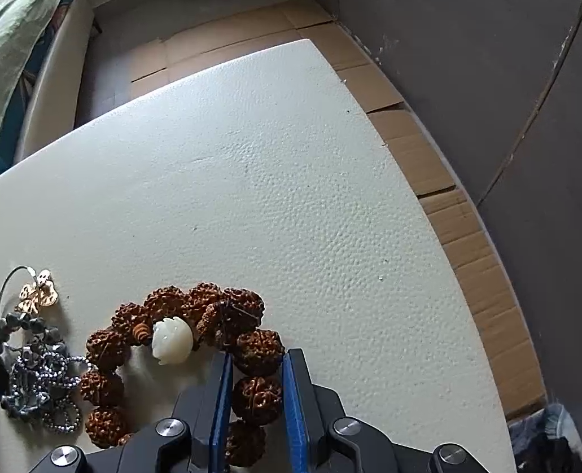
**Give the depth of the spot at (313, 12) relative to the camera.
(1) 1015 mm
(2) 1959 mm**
1

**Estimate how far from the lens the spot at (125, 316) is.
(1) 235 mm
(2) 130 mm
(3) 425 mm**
2

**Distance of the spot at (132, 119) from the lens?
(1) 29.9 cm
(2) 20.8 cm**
2

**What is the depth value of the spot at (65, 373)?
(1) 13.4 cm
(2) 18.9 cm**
1

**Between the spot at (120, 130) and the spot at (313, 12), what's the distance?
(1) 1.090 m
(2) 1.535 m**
1

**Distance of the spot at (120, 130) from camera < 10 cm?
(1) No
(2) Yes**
1

